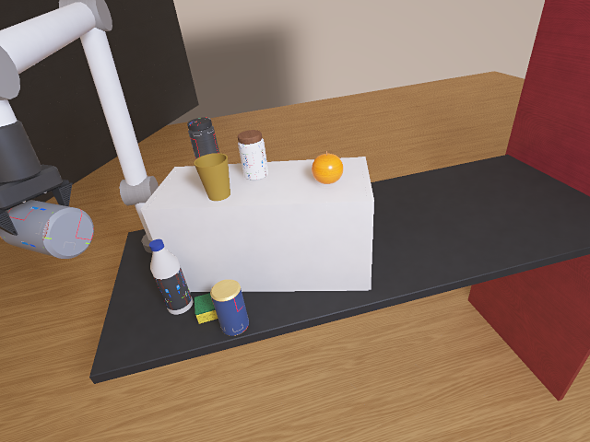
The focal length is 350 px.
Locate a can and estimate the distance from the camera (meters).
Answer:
(230,307), 0.758 meters

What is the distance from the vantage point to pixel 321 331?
6.060ft

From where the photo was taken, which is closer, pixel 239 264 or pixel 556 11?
pixel 239 264

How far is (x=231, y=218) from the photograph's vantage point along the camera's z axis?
79.8 cm

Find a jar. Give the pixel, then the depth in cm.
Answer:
[253, 155], 82.7 cm

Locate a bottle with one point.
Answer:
[170,278]

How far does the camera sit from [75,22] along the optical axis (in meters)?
0.73

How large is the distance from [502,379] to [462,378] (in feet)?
0.55

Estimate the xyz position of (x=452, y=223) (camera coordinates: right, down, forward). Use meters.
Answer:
(0.484, 0.007, 1.089)

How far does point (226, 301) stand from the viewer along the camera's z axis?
2.451 ft

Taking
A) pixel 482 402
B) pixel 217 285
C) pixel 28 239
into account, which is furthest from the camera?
pixel 482 402

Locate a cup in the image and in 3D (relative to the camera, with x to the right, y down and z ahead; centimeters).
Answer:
(214, 175), at (-17.4, -9.8, 76.1)

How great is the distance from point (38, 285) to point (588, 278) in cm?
296.5

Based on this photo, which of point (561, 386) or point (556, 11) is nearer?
point (556, 11)

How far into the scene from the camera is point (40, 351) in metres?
1.91

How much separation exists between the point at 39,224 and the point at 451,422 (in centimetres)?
156.9

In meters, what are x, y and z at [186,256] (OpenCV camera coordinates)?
(-0.268, 0.088, 0.874)

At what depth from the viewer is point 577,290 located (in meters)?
1.25

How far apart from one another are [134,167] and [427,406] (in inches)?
57.17

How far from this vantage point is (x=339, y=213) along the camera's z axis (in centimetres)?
76.6

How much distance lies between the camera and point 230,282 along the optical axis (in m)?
0.79
